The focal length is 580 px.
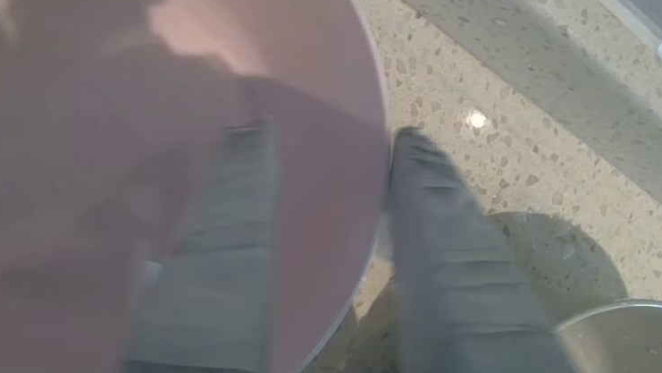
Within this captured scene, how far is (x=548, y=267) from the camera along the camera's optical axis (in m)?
0.211

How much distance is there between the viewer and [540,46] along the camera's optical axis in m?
0.167

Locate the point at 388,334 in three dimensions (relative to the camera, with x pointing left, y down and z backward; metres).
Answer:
(-0.018, 0.048, -0.191)

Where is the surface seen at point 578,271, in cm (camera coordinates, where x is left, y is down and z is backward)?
(-8.8, 3.0, -21.6)

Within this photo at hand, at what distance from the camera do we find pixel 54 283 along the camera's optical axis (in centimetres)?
15.6

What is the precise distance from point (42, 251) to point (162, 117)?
5.1 centimetres

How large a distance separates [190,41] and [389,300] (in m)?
0.102

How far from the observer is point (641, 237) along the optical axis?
0.224 metres

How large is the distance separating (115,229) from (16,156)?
0.109 feet

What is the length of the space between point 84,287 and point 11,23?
2.92 inches

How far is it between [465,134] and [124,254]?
0.113m

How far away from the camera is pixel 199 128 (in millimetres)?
159

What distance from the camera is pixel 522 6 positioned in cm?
15.5

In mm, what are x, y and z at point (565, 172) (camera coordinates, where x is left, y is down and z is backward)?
(-80, -5, -208)

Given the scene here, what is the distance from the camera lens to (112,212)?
0.158m

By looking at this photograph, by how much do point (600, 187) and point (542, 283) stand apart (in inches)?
1.57

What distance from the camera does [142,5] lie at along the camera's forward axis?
148 mm

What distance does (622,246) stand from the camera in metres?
0.221
